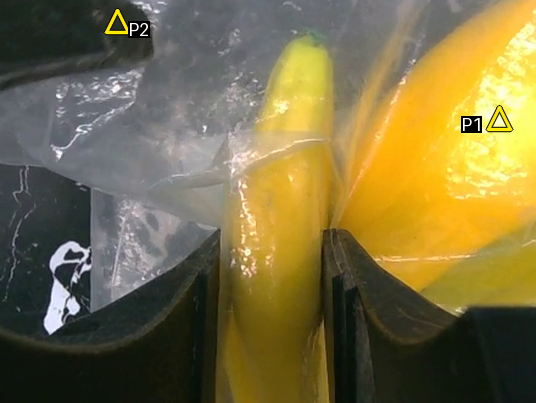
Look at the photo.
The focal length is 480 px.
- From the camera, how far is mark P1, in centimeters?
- 15.5 centimetres.
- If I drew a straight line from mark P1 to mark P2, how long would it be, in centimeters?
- 12.2 centimetres.
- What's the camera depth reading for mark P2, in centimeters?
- 11.7 centimetres.
